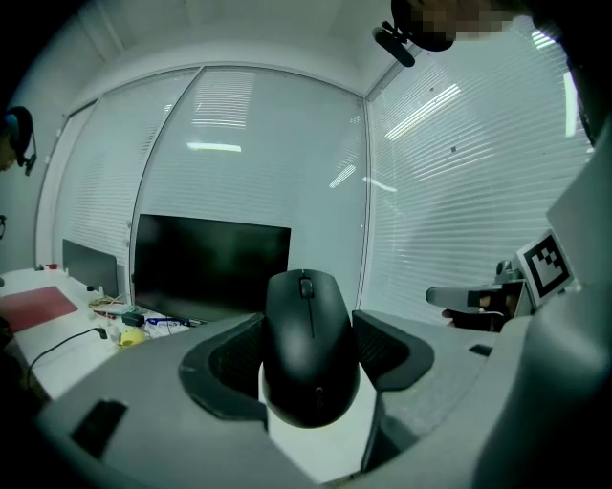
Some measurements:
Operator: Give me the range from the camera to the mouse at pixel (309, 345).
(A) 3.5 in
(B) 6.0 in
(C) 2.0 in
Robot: A
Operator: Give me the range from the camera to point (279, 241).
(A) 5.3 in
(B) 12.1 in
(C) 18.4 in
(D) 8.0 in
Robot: C
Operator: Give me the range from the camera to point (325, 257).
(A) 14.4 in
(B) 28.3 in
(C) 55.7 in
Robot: B
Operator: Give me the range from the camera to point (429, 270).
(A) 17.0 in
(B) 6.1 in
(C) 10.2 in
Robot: A
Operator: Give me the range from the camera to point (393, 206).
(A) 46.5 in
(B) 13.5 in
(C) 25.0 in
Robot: C
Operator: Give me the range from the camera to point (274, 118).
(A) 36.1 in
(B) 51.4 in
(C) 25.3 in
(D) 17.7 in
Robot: C
